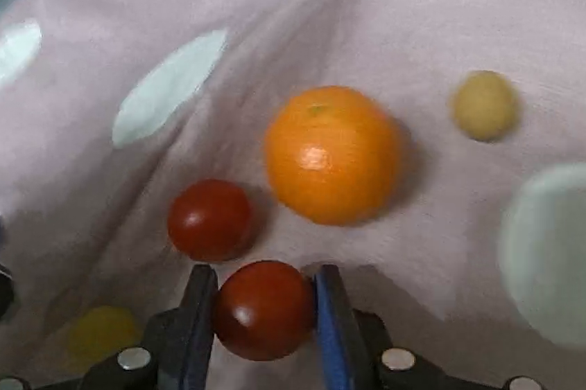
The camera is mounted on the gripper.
How far into the scene is the yellow fruit seen at [100, 332], counting from the camera, in mm? Answer: The yellow fruit seen at [100, 332] sits about 131 millimetres away.
How wide is the orange seen at [333, 154], for grasping purposes, in mm? Answer: Maybe 46 millimetres.
So how far away from us is the orange seen at [333, 154] in this picture, in mm? Answer: About 125 millimetres.
